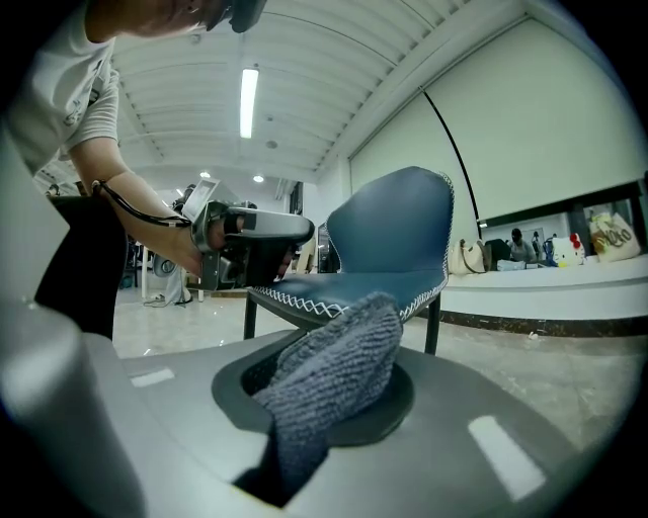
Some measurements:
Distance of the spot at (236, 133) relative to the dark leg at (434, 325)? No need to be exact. 3626 millimetres
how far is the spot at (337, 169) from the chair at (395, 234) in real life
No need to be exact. 2837 millimetres
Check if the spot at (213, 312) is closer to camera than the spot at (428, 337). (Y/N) N
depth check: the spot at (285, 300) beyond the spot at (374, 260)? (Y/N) N
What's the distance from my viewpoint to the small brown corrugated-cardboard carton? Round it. not in frame
